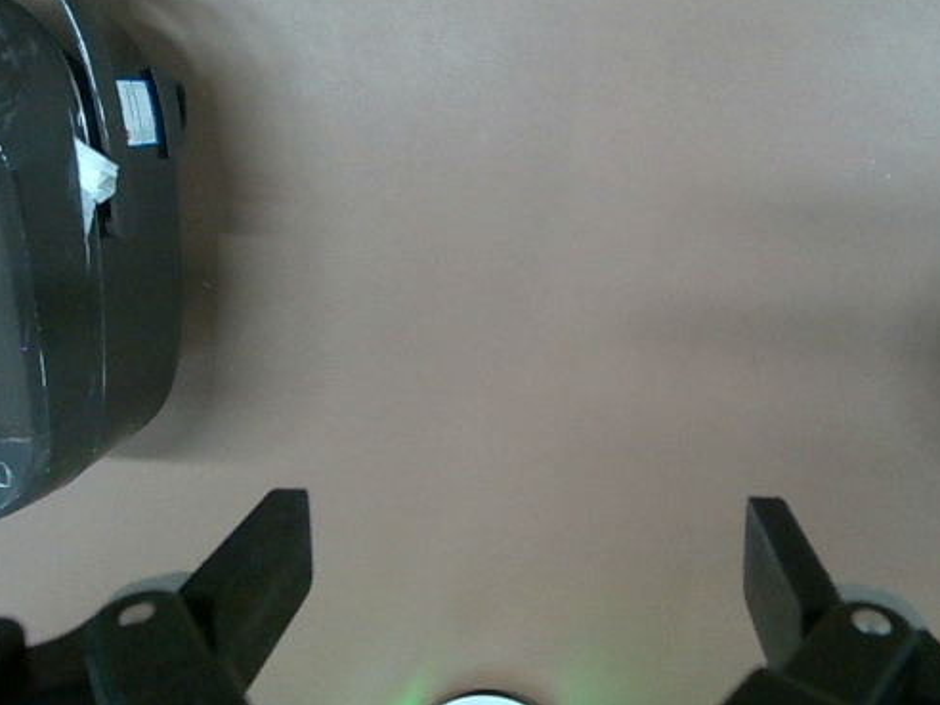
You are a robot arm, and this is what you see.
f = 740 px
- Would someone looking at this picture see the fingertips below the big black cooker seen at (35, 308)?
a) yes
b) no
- a
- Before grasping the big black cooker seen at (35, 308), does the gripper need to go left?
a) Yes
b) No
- a
